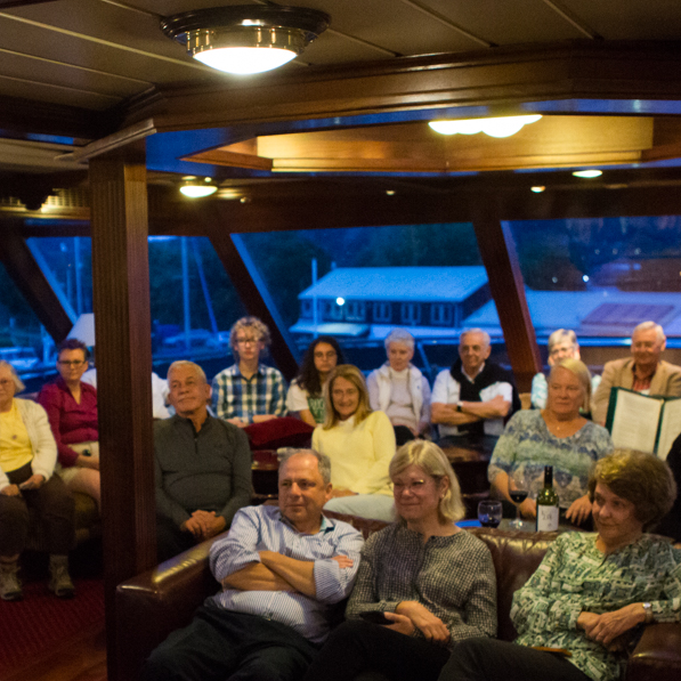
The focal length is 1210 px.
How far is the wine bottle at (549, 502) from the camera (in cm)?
431.2
